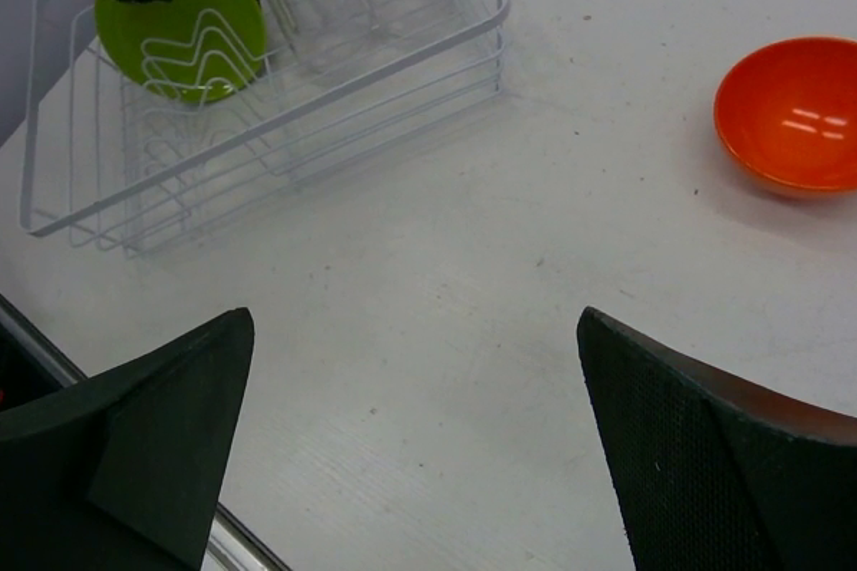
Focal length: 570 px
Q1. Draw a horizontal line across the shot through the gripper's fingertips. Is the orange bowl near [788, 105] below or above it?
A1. above

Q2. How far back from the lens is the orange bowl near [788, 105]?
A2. 371 mm

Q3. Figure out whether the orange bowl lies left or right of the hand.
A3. right

